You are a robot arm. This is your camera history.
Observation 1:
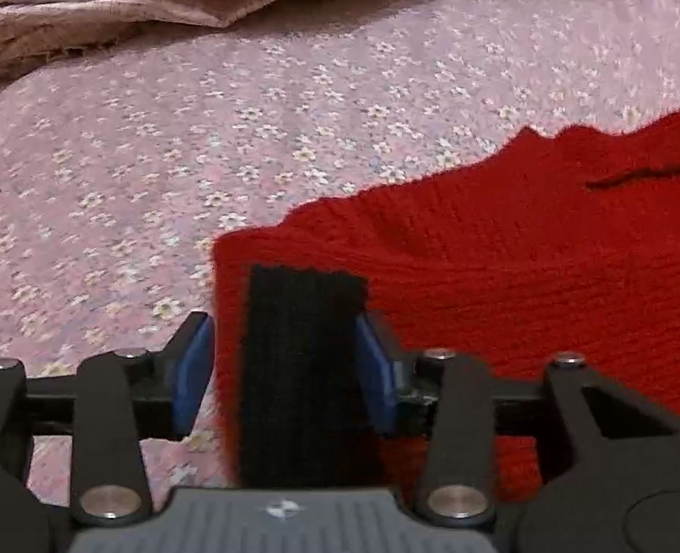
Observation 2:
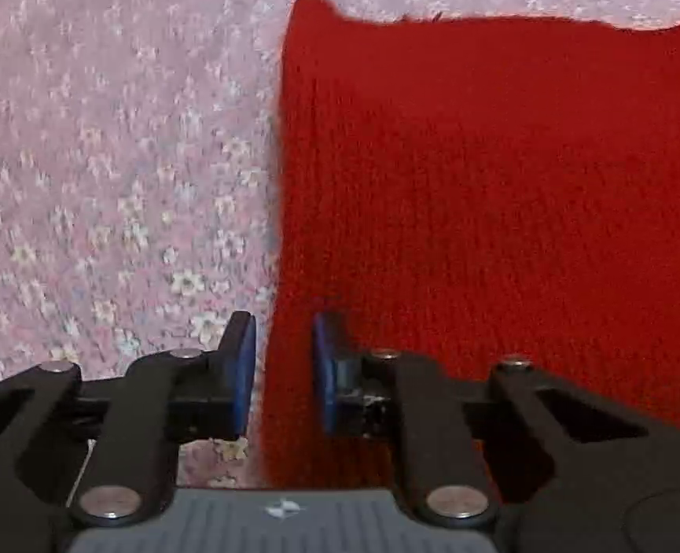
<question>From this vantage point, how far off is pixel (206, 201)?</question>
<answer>Approx. 222 mm</answer>
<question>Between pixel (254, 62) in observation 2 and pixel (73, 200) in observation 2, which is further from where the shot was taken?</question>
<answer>Pixel (254, 62) in observation 2</answer>
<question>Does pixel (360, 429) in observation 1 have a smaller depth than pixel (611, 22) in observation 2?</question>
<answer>Yes</answer>
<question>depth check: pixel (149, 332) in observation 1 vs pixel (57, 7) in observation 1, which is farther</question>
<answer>Pixel (57, 7) in observation 1</answer>
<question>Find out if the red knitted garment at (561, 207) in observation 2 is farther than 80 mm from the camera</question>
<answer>Yes</answer>
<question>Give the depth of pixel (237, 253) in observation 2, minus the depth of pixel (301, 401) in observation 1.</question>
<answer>59 mm</answer>
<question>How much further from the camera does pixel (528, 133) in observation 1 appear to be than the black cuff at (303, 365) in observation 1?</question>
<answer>Approx. 116 mm</answer>
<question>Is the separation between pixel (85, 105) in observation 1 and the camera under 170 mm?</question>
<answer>No</answer>
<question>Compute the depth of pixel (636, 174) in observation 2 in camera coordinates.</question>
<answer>Approx. 193 mm</answer>
